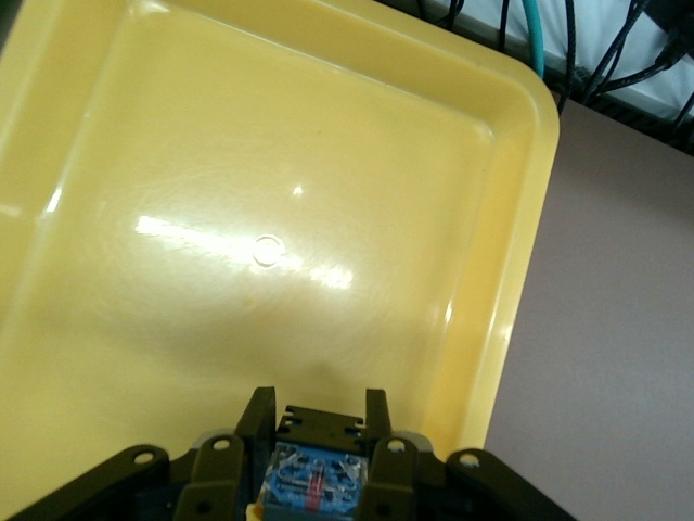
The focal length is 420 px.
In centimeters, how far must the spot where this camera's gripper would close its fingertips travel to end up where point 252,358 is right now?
6.9

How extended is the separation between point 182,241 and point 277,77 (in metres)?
0.10

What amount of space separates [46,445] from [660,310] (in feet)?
1.19

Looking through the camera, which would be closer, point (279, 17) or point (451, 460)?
point (451, 460)

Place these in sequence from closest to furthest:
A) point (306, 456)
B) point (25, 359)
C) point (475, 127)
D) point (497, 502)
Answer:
point (497, 502)
point (306, 456)
point (25, 359)
point (475, 127)

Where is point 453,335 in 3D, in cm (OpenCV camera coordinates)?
(5.8, 4.1, 23.5)

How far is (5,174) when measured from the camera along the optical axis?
0.18 m

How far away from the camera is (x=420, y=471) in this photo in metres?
0.11

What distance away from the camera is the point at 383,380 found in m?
0.23

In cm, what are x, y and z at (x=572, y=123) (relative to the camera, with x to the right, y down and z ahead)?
(14.4, -9.0, 26.9)

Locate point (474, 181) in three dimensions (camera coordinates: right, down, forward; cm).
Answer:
(7.4, -4.8, 25.0)

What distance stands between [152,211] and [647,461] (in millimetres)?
332

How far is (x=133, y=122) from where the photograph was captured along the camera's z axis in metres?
0.21

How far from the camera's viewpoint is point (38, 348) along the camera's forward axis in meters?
0.20

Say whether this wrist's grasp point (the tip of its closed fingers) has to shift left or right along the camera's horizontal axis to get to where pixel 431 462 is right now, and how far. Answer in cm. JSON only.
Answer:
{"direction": "right", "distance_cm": 3.3}

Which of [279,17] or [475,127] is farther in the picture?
[475,127]

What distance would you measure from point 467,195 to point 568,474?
18.0 cm

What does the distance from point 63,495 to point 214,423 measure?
0.12m

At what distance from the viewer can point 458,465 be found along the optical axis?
107mm

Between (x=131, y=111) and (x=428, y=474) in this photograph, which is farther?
(x=131, y=111)

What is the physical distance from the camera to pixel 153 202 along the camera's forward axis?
215mm

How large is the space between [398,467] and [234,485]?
41mm

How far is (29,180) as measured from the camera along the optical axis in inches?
7.57

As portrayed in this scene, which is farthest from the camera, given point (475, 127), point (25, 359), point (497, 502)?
point (475, 127)

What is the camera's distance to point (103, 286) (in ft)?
0.68

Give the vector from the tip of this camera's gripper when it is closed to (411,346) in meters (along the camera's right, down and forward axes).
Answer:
(0.046, -0.012, 0.073)

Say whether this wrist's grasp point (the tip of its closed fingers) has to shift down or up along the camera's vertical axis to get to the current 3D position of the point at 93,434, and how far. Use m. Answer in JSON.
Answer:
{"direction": "down", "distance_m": 0.024}
